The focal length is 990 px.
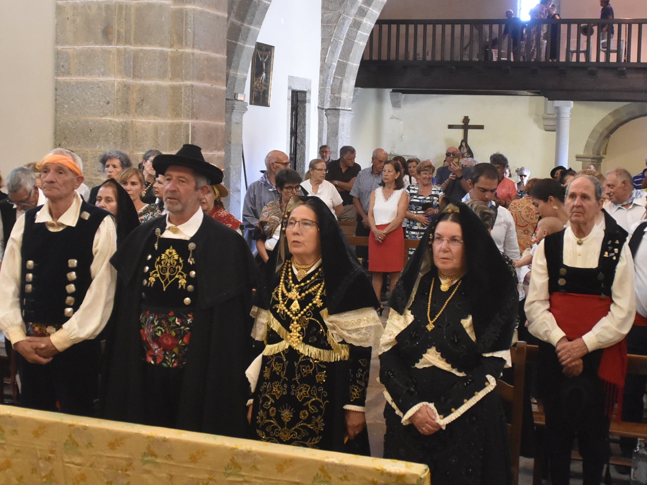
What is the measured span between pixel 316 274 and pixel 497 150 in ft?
57.4

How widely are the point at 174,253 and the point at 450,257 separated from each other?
1043mm

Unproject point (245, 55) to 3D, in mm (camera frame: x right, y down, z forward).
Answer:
(-840, -2013, 10596)

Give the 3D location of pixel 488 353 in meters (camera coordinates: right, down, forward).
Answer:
(0.54, 0.36, 3.24)

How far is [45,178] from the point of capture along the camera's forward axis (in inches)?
152

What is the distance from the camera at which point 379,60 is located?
59.0 feet

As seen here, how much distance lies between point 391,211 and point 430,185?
0.65 meters

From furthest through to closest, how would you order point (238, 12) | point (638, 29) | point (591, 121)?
point (591, 121)
point (638, 29)
point (238, 12)

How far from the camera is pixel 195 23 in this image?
23.4 feet

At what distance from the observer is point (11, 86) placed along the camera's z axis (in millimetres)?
7564

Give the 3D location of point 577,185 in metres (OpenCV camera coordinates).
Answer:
(1.03, -0.23, 3.99)

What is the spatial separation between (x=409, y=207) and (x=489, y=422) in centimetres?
531

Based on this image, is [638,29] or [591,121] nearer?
[638,29]

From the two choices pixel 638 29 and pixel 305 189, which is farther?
pixel 638 29

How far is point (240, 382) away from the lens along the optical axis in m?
3.59

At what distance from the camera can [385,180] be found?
8316 millimetres

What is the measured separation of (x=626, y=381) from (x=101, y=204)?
2.70 m

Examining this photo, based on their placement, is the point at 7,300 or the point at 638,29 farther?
the point at 638,29

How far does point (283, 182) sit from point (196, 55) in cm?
132

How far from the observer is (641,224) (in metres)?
4.65

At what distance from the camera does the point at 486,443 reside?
127 inches

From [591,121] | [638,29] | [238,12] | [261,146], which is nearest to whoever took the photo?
[238,12]

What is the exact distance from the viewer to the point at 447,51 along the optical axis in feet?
66.9
